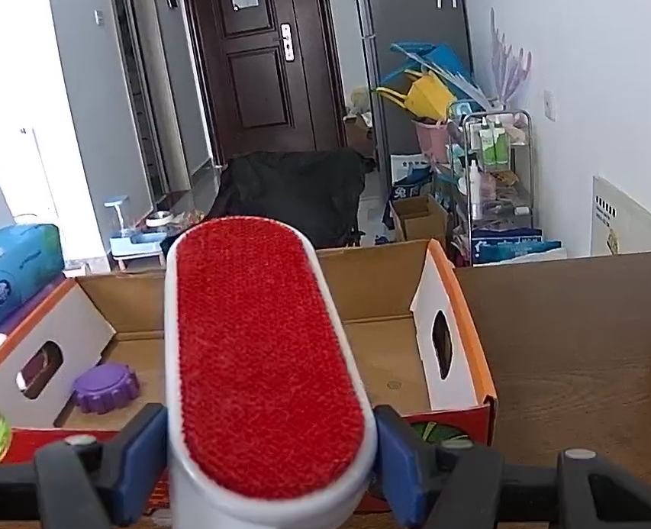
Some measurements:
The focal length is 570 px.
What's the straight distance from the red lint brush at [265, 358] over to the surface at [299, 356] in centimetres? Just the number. 0.9
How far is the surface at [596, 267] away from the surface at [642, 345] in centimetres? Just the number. 15.4
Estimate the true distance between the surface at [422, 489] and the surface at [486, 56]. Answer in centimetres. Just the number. 263.4
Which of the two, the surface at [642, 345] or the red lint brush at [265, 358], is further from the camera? surface at [642, 345]
